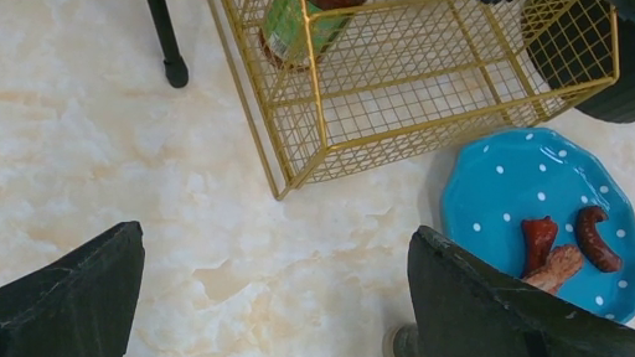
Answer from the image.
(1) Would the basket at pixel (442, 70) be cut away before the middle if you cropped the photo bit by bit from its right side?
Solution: yes
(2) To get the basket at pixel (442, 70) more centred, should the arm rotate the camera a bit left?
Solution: no
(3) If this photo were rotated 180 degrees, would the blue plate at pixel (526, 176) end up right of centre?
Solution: no
